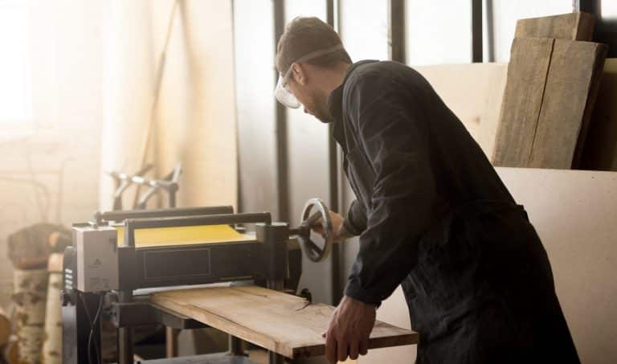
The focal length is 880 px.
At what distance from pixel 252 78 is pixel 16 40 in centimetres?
170

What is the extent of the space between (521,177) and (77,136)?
376 cm

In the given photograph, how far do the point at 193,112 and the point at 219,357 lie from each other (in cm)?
270

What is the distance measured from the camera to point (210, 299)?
8.05 feet

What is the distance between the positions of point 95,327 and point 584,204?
1483mm

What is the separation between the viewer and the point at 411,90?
6.18ft

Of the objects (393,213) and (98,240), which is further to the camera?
(98,240)

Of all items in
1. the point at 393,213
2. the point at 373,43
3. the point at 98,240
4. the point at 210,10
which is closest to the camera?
the point at 393,213

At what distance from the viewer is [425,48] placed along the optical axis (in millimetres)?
3520

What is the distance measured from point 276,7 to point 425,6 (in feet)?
4.52

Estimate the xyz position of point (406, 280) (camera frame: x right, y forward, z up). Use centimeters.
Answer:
(23, 206, -23)

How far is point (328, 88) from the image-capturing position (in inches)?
84.4

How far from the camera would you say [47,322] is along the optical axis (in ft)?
16.7

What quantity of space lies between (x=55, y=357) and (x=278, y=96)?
10.6 feet

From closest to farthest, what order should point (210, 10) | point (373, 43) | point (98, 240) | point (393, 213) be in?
point (393, 213)
point (98, 240)
point (373, 43)
point (210, 10)

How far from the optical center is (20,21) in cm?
565

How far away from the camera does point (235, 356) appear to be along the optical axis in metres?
3.02

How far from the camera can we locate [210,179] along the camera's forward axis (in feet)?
17.1

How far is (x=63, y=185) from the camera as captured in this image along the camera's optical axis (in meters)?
5.67

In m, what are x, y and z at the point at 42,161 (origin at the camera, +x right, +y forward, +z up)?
(-1.70, 5.62, 0.13)

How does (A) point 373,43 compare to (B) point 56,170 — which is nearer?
(A) point 373,43

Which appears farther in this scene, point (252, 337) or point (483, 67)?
point (483, 67)

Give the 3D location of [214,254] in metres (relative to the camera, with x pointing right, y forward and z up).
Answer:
(-0.28, 2.64, -0.22)
